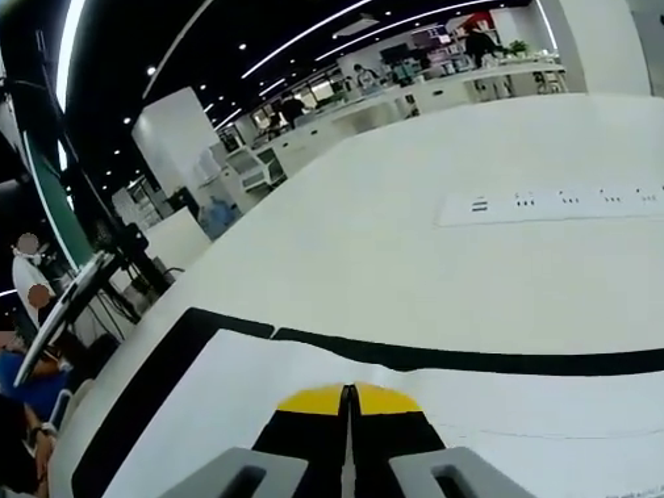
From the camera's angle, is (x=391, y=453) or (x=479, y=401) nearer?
(x=391, y=453)

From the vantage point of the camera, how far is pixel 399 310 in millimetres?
168

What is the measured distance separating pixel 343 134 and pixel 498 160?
93.13 inches

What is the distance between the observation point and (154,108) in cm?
342.5

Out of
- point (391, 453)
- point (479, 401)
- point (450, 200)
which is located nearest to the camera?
point (391, 453)

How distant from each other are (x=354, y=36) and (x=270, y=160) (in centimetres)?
417.8

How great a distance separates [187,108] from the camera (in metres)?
3.871

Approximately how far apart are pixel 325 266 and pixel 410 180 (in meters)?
0.167

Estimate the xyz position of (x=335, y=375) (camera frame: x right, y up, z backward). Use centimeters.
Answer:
(0.2, -6.8, -13.8)

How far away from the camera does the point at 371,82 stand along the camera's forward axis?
16.420 ft

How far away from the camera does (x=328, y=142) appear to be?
2338 mm

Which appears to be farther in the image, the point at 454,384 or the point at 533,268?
the point at 533,268

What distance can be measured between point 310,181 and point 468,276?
0.442m

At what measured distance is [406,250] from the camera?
21.7cm

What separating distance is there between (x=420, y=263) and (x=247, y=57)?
18.621 ft

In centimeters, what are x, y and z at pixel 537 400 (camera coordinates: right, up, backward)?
(7.9, -5.8, -7.4)

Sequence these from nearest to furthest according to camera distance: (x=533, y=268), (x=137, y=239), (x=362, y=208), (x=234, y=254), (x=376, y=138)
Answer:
(x=533, y=268), (x=362, y=208), (x=234, y=254), (x=137, y=239), (x=376, y=138)

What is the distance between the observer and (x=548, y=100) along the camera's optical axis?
0.429m

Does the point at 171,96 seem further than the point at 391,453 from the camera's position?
Yes

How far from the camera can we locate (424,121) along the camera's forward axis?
62.2 centimetres

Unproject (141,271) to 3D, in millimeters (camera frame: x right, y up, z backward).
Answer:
(-388, -39, -467)

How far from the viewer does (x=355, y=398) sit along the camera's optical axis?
0.094 m

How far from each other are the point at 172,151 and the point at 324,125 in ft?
9.332
